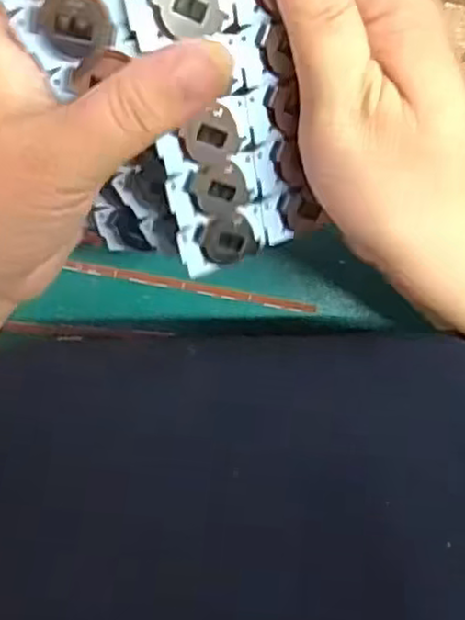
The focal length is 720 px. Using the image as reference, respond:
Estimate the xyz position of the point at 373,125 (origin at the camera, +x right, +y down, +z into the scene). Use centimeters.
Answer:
(3.8, -5.1, 19.1)

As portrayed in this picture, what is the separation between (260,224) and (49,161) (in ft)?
0.237

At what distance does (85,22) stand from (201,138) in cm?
4.5

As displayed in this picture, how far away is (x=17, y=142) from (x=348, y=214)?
9.5 centimetres

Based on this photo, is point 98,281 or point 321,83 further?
point 98,281

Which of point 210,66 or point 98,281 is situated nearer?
point 210,66

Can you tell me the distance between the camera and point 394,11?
0.626 ft

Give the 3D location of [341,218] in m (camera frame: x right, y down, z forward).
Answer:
(0.032, -0.028, 0.211)

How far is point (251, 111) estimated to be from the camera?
0.693ft

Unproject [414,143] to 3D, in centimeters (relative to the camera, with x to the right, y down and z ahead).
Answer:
(5.0, -4.6, 19.1)

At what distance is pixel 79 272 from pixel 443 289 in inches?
6.53

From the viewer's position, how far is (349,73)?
18.7 cm

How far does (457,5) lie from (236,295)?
0.513 ft

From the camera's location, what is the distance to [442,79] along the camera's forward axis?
0.617 feet

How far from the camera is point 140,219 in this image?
0.753 feet

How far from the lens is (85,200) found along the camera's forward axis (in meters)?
0.200

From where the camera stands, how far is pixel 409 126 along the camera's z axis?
0.189 meters

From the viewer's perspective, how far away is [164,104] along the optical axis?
18.0 centimetres

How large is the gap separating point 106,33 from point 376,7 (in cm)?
7.4

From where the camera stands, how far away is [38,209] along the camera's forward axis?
7.66 inches
